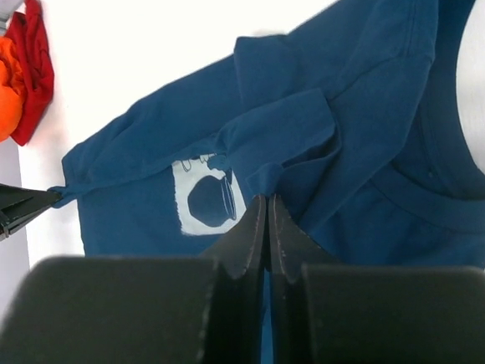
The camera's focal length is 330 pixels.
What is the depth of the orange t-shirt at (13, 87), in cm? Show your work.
Actual span: about 16.5 cm
Edge pixels: (13, 43), (13, 130)
Apparent span = 130 - 43 = 87 px
Distance from the camera = focal length * actual span / apparent span = 330 * 16.5 / 87 = 62.6 cm
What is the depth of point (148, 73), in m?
0.436
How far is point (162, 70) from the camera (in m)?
0.418
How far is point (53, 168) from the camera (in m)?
0.620
